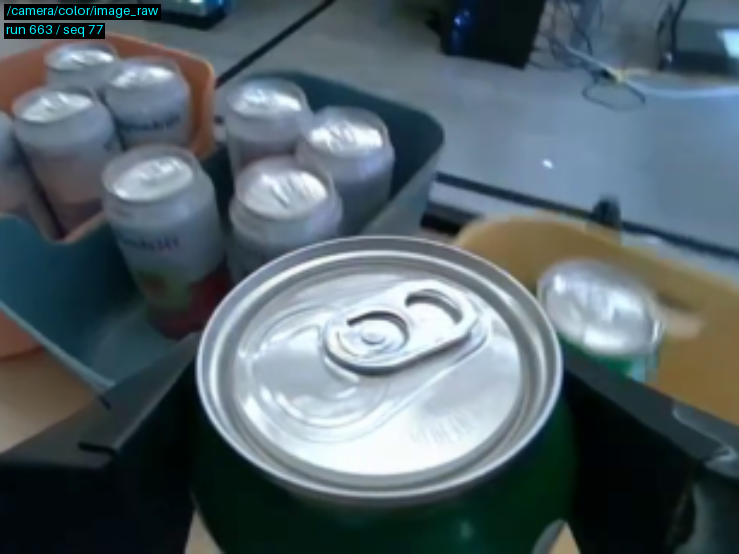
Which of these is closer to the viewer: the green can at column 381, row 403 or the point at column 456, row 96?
the green can at column 381, row 403
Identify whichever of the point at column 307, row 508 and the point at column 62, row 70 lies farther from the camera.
the point at column 62, row 70
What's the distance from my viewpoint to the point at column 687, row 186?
1951mm
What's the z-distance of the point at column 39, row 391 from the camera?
329mm
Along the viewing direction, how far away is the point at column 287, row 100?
359mm
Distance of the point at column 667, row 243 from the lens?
1724mm
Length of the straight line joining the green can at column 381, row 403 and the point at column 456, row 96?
2501mm
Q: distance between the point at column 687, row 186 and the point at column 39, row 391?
2192mm
